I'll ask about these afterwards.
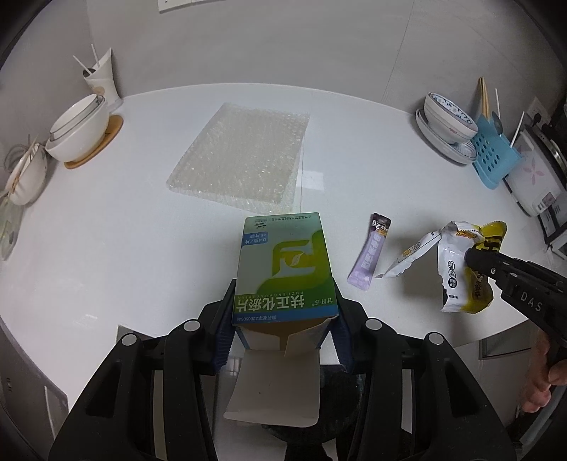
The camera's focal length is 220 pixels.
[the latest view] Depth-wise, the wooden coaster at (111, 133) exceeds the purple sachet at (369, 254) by 0.095 m.
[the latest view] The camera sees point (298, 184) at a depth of 0.290 m.
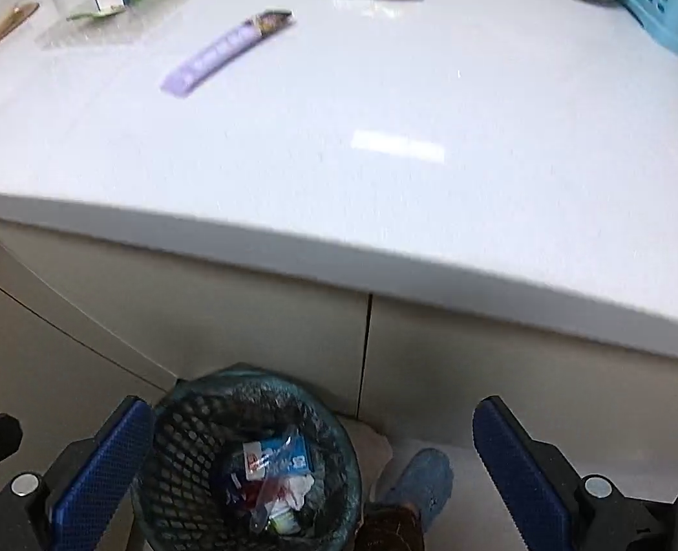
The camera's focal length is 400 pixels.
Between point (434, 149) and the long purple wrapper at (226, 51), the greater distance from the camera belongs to the long purple wrapper at (226, 51).
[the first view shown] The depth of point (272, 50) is 0.356 m.
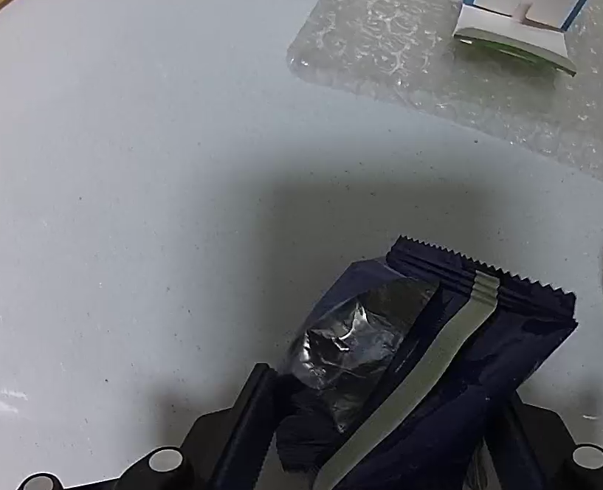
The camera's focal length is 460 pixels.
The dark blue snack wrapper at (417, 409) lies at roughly 0.087 m from the camera.
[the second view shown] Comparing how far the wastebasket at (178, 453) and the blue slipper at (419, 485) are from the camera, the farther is the blue slipper.
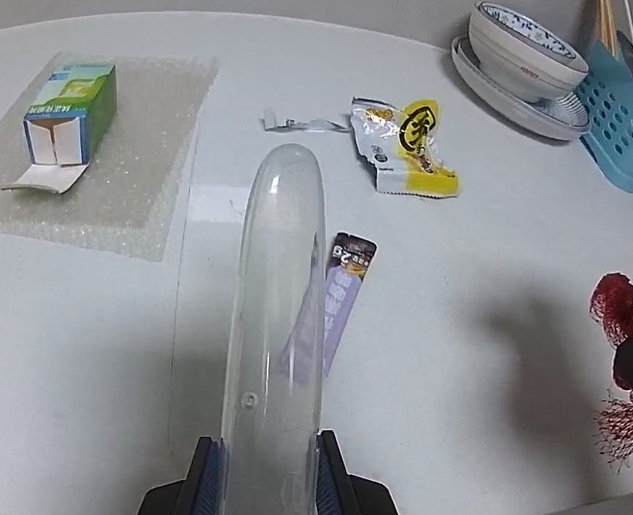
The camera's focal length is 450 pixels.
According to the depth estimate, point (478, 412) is 0.244 m from the camera.
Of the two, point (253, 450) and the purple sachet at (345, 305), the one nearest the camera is point (253, 450).
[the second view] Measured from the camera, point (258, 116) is 0.191 m away.
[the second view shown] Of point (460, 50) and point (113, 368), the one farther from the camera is point (113, 368).
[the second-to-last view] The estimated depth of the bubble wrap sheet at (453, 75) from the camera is 0.161 m.
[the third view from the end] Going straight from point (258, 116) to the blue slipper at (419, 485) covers 0.759 m.
